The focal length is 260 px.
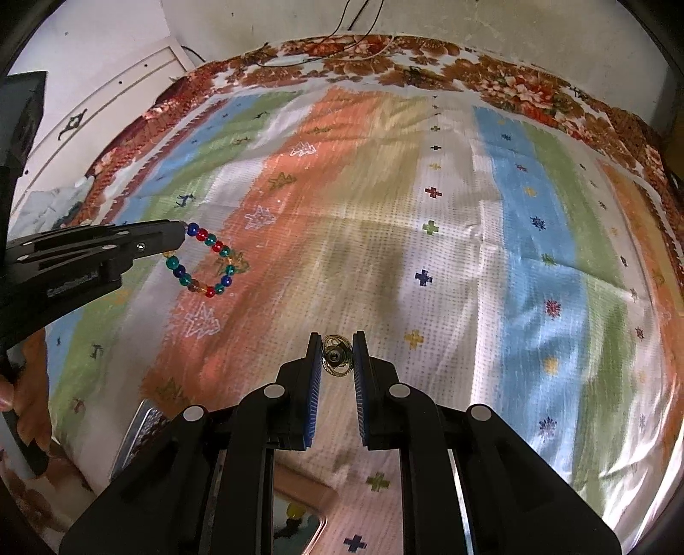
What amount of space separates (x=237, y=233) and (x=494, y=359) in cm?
29.1

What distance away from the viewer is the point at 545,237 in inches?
9.38

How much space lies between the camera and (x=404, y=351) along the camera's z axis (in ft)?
0.656

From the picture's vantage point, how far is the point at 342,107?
0.420 metres

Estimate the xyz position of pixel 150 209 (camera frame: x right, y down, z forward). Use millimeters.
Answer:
(-308, -114, 331)

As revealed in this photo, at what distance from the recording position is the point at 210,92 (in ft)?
1.967

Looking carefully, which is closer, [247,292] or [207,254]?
[247,292]

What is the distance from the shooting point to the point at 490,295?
0.216 metres

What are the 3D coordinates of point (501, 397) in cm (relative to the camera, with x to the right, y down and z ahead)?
(13.0, 9.6, 16.9)

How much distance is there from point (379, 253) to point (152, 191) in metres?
0.409

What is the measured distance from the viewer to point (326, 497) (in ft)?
0.467

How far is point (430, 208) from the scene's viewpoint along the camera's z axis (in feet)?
0.874

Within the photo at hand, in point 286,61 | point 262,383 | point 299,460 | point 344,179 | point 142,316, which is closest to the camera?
point 299,460

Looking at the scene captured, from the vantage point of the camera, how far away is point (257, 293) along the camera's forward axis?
9.45 inches

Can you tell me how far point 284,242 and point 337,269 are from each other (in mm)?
66

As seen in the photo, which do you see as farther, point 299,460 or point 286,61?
point 286,61

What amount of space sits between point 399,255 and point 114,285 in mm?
223

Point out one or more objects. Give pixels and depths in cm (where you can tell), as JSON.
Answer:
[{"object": "bracelet", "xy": [184, 280]}, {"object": "striped cloth", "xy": [535, 256], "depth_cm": 22.7}, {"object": "wooden-rimmed box", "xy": [303, 486], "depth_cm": 14.8}, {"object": "small round gold ornament", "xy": [337, 357], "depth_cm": 12.1}, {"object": "patterned tray", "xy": [141, 427]}]
